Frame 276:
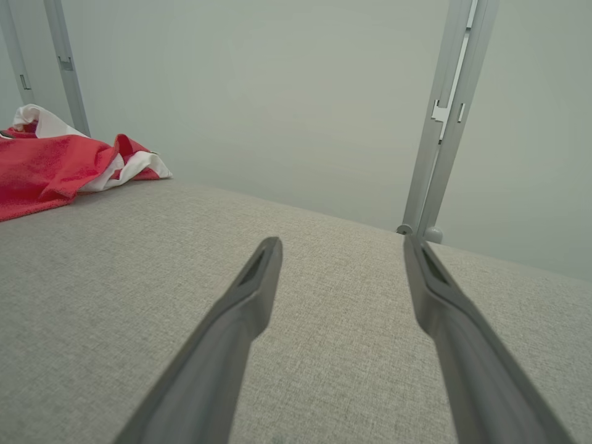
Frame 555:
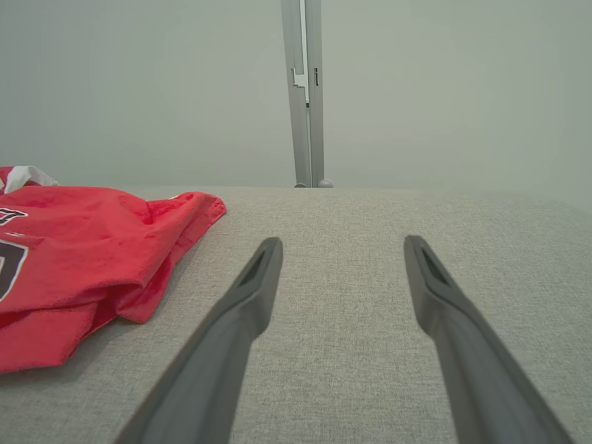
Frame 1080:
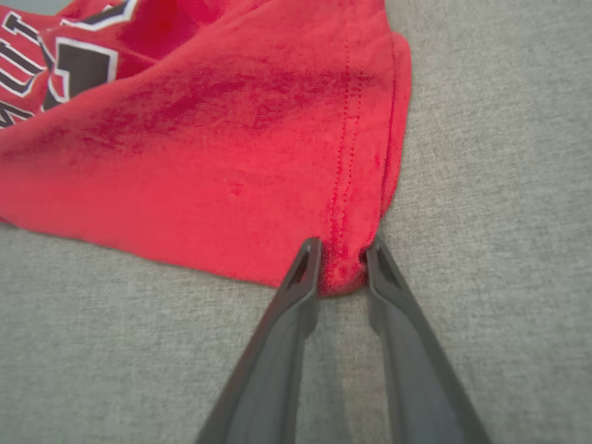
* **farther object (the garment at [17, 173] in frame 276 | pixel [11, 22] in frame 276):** Pixel [11, 22] in frame 276.
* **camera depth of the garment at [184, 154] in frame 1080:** 5 inches.
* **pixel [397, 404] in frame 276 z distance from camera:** 7 inches.
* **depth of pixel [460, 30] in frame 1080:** 5 inches.
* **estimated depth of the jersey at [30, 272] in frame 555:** 9 inches.
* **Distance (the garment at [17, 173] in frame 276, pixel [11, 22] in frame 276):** 27 inches.
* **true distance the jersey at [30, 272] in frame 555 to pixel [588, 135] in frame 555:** 38 inches.
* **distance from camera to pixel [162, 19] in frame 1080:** 6 inches.
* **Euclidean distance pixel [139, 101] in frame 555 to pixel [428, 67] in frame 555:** 26 inches.
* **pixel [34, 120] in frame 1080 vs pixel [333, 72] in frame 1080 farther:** Pixel [34, 120] in frame 1080.
